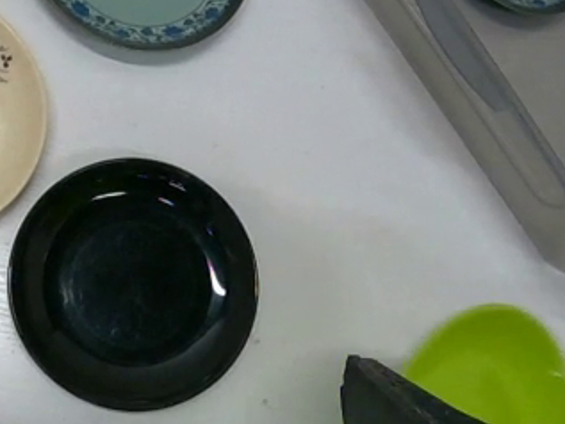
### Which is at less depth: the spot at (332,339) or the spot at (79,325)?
the spot at (79,325)

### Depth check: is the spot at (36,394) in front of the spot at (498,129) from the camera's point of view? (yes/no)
yes

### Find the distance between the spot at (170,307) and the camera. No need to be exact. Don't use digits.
forty-two centimetres

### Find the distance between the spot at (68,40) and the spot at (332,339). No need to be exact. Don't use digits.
twenty-six centimetres

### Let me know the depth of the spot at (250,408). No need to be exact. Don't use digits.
forty-three centimetres

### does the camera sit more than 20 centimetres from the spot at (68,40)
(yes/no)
yes

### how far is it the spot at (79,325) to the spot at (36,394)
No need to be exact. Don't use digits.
five centimetres

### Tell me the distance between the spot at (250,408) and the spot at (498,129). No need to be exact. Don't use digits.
twenty-four centimetres

